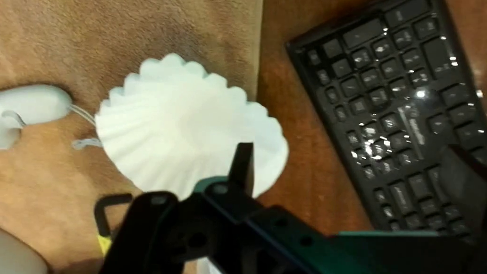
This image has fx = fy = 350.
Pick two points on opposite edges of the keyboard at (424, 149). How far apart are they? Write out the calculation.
Actual span ≈ 24.2 cm
Edges: (358, 10), (466, 236)
Span in the image = √((466 - 358)² + (236 - 10)²) = 250 px
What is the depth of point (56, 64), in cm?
35.6
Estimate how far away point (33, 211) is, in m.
0.423
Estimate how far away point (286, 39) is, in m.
0.325
